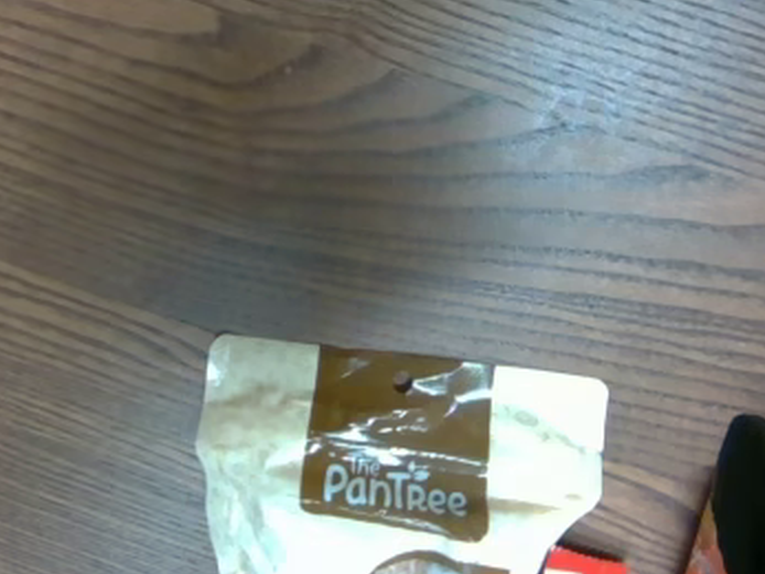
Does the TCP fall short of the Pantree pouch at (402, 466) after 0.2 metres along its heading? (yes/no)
No.
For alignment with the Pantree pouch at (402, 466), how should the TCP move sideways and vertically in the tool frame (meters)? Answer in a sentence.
The sideways and vertical offset from the gripper's axis to the Pantree pouch at (402, 466) is 0.030 metres to the right and 0.137 metres down.
